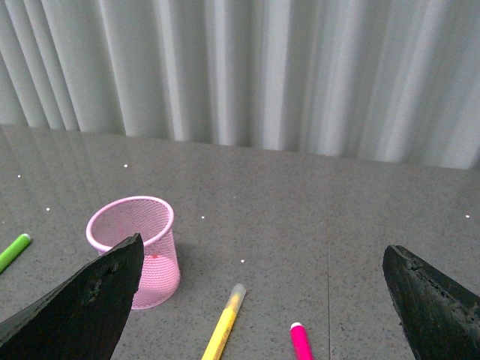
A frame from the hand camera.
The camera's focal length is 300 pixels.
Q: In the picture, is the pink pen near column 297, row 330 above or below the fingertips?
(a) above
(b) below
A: b
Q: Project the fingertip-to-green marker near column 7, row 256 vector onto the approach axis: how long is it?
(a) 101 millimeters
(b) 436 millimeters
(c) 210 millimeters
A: c
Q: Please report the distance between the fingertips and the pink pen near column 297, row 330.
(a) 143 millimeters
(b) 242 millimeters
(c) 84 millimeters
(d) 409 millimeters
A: b
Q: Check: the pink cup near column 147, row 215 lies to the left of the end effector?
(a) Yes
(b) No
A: a
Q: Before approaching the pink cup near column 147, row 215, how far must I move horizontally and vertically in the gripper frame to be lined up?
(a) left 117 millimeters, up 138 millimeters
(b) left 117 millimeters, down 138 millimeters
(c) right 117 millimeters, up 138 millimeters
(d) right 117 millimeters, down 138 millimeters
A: b
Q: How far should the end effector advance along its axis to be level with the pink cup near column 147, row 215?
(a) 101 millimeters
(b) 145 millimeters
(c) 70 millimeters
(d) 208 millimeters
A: d
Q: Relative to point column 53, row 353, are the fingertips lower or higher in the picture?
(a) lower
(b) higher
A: b
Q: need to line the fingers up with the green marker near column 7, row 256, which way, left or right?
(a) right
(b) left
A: b
